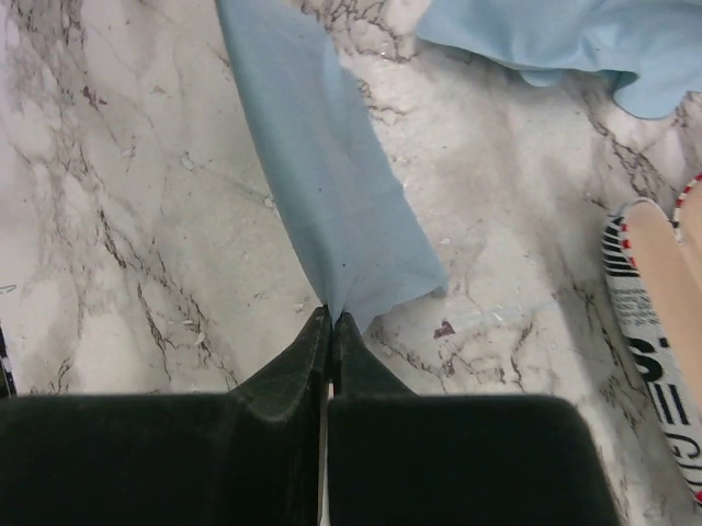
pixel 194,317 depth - 201 mm
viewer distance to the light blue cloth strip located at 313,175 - 130 mm
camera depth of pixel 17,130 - 210 mm
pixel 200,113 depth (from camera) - 201 mm
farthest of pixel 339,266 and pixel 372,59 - Pixel 372,59
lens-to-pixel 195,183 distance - 201 mm
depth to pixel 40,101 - 209 mm
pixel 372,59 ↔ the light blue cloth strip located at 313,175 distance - 93 mm
